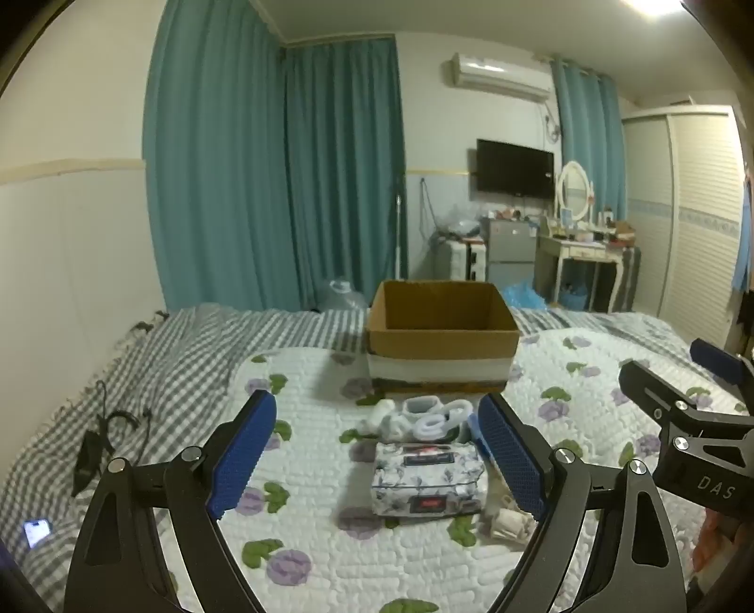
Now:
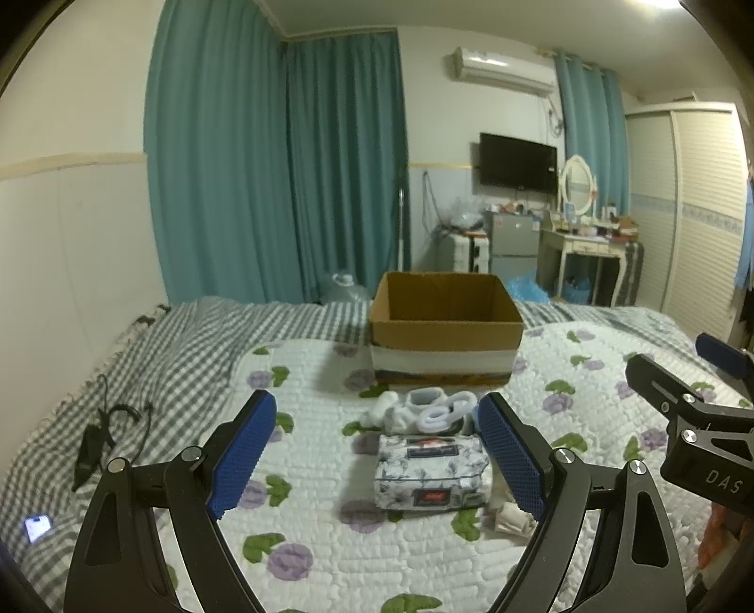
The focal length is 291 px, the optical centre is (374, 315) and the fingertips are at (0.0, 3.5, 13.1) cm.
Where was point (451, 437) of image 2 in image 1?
[447, 445]
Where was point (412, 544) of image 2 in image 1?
[409, 550]
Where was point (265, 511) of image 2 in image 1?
[263, 518]
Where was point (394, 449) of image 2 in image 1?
[390, 457]
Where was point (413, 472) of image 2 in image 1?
[409, 480]
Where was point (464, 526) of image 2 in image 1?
[461, 533]
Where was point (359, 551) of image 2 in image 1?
[357, 557]
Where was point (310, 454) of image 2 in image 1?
[308, 461]
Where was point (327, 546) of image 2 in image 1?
[326, 552]
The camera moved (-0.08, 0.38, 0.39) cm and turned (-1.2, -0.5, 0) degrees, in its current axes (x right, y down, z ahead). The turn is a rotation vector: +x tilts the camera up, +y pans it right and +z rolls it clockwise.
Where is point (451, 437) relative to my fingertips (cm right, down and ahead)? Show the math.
Match in image 1: (447, 445)
Lens distortion: small
Without the rotation = (447, 445) rotated by (1.2, 0.5, 0) degrees = (449, 438)
Shift in x = 449 - 451 = -2 px, too small to triangulate
Estimated depth ~ 28.3 cm
Right of the camera ~ 8.2 cm
Down from the camera ~ 12.9 cm
Offset = (right, down, depth) - fingertips = (8.2, 12.9, 28.3) - (0.0, 3.5, 13.1) = (8.2, 9.4, 15.2) cm
Would closing now pinch that exact spot? no
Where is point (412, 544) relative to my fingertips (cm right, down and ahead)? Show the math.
Match in image 1: (409, 550)
Lens distortion: too large to triangulate
Estimated depth ~ 20.7 cm
Right of the camera ~ 3.5 cm
Down from the camera ~ 21.3 cm
Offset = (right, down, depth) - fingertips = (3.5, 21.3, 20.7) - (0.0, 3.5, 13.1) = (3.5, 17.8, 7.6) cm
Would closing now pinch that exact spot? no
